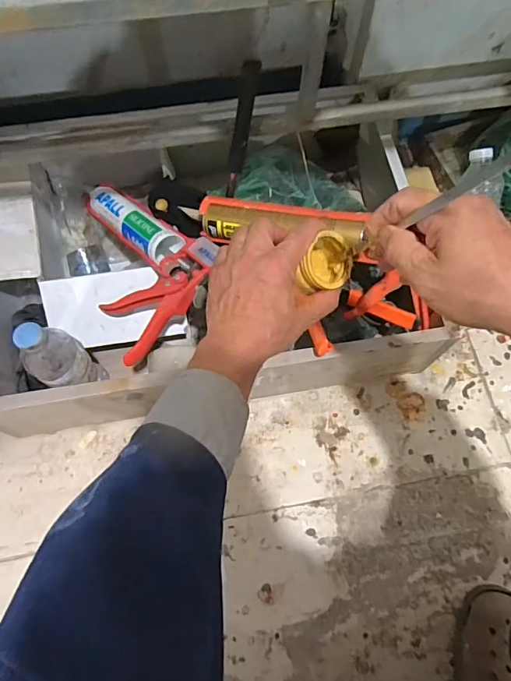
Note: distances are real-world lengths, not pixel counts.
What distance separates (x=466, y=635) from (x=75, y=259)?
29.27 inches

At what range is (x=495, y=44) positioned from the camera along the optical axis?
2.379 feet

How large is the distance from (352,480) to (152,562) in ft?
1.534

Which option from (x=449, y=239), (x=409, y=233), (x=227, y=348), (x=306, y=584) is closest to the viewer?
(x=449, y=239)

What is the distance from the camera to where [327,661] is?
586 millimetres

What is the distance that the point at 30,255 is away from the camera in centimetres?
62.5

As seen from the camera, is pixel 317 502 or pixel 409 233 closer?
pixel 409 233

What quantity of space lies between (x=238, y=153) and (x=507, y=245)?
1.392 feet

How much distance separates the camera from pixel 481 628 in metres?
0.565

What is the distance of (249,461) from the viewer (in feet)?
2.209

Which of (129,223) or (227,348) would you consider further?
(129,223)

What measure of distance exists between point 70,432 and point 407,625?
21.09 inches

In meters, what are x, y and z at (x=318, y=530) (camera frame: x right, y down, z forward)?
(0.089, 0.265, 0.642)

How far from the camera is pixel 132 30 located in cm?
71.5

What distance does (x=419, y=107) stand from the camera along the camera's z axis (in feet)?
2.104

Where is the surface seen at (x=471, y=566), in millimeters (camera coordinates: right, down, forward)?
(295, 307, 626)

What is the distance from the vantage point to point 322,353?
559 mm

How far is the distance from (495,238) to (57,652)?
1.072 feet

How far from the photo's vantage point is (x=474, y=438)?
0.690 m

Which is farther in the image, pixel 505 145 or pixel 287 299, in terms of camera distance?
pixel 505 145

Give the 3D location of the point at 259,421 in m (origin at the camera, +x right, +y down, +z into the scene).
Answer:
(0.007, 0.122, 0.697)

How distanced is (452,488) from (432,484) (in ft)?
0.097

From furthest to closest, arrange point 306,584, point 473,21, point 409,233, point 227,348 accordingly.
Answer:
point 473,21, point 306,584, point 227,348, point 409,233
